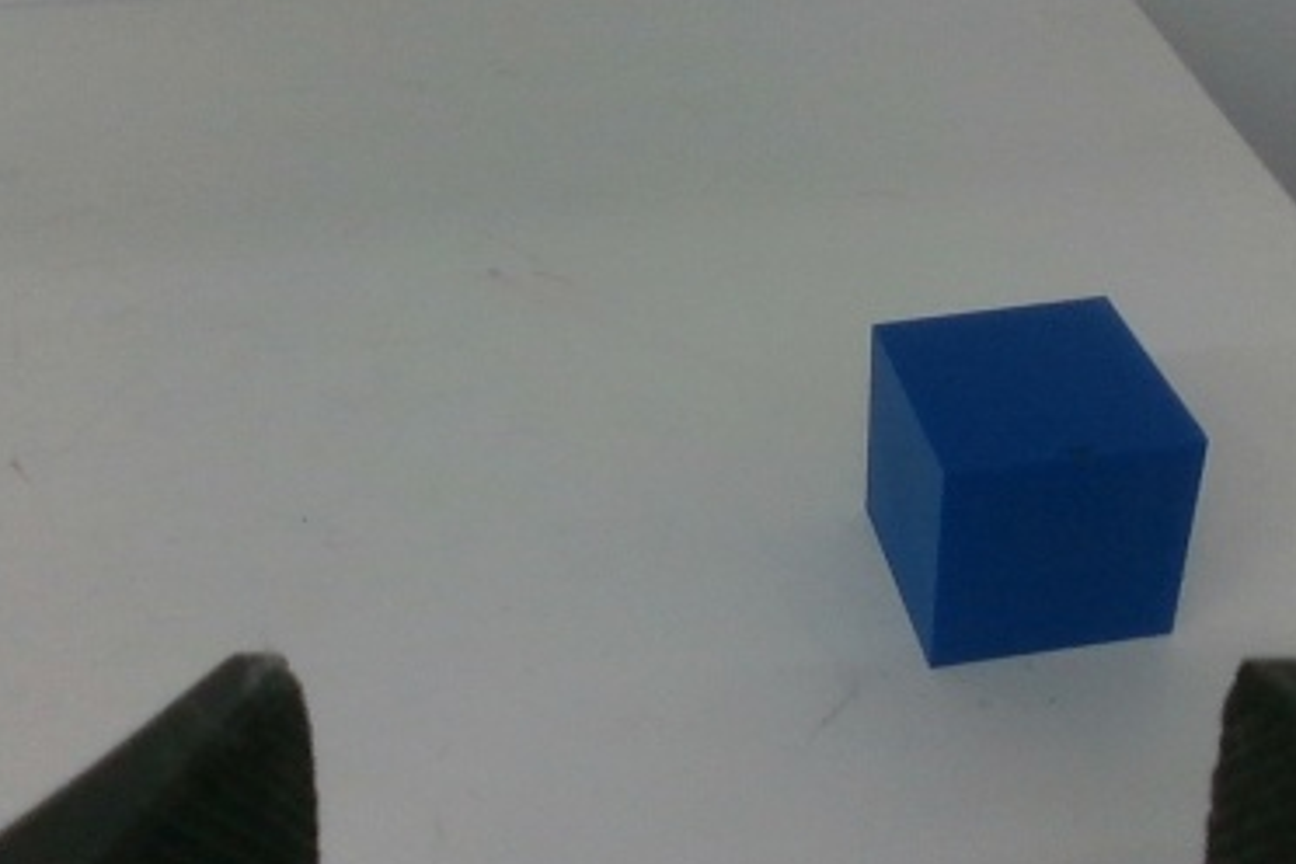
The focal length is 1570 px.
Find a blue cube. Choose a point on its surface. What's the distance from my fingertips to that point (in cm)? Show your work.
Where the fingertips would meet: pixel (771, 757), depth ≈ 11.9 cm
Blue cube: pixel (1039, 479), depth ≈ 28.9 cm
Forward = object depth - fingertip depth = 28.9 - 11.9 = 17.0 cm
Right of the fingertips ≈ 5.9 cm
Down from the fingertips ≈ -0.6 cm
Straight-line distance = √(forward² + right² + down²) = √(17.0² + 5.9² + (-0.6)²) = 18.0 cm
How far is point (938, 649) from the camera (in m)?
0.31
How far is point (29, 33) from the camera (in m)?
0.59
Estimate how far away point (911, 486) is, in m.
0.31
